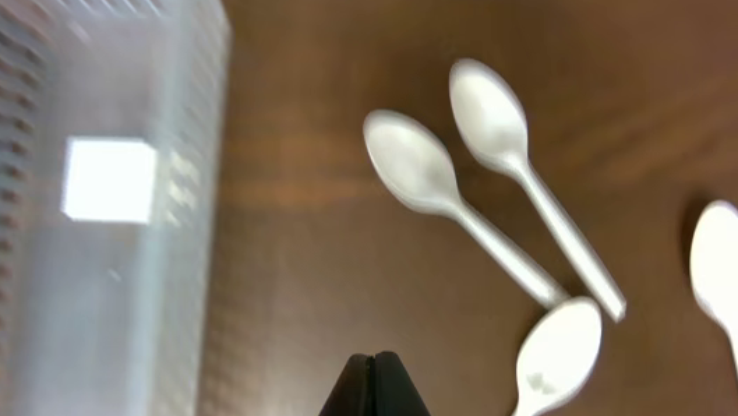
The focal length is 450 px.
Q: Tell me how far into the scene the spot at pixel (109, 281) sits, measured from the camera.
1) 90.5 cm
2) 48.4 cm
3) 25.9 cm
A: 3
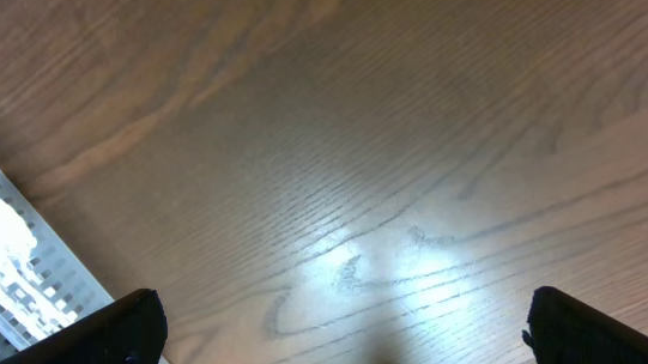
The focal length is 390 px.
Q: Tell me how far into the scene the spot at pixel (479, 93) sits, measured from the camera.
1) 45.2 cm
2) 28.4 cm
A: 2
